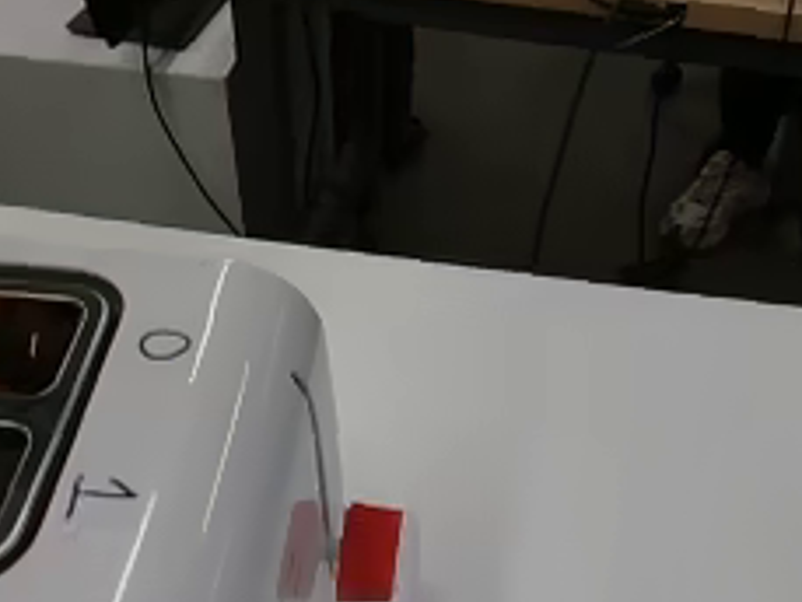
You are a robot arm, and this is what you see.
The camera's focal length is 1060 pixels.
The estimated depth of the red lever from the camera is 30.6 cm.
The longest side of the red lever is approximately 2.7 cm.
